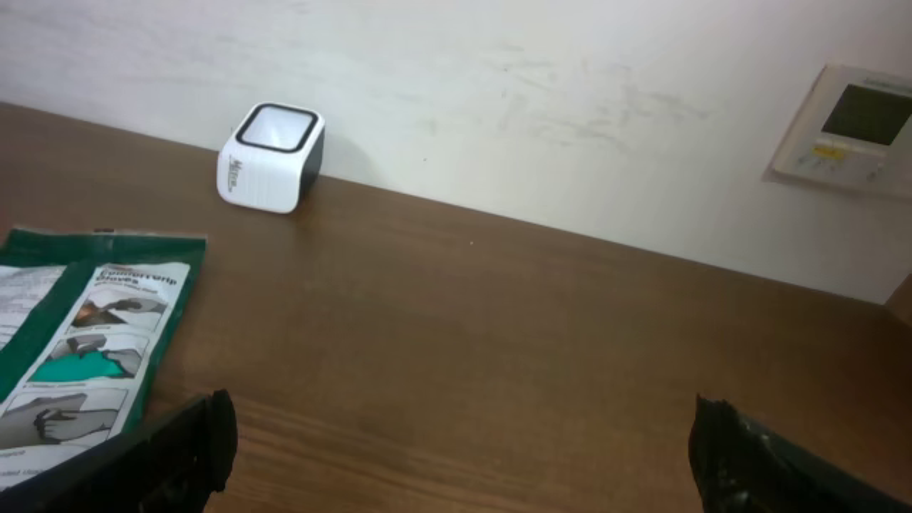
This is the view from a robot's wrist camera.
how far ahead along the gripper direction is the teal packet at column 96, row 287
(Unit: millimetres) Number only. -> 220
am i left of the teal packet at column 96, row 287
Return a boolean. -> False
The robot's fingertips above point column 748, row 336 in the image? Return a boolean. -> False
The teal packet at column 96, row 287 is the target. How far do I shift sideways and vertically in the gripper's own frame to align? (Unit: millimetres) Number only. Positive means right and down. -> -261, 89
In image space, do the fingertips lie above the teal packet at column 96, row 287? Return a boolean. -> False
